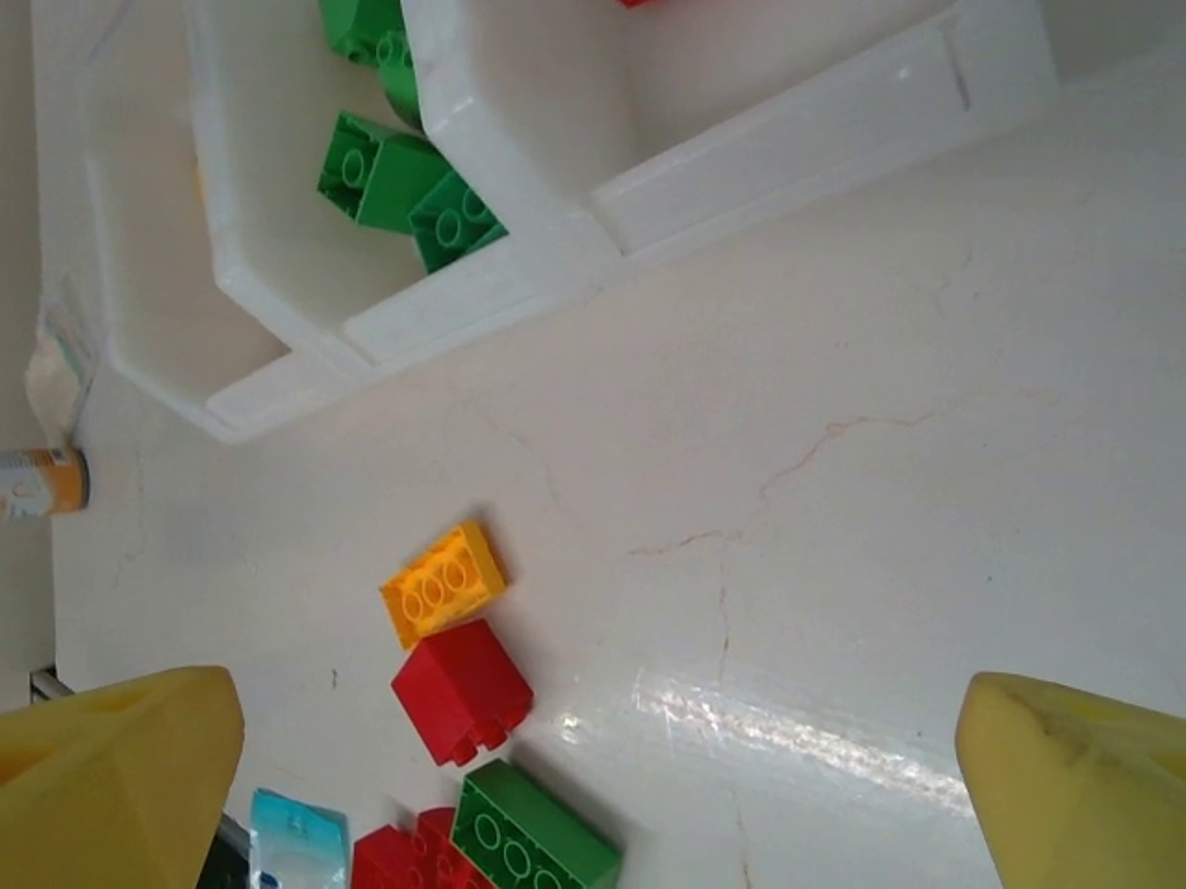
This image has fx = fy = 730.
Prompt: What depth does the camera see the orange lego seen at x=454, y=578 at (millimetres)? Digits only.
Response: 294

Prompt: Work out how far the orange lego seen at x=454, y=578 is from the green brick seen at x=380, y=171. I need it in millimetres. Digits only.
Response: 157

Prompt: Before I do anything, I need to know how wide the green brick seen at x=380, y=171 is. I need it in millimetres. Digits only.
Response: 41

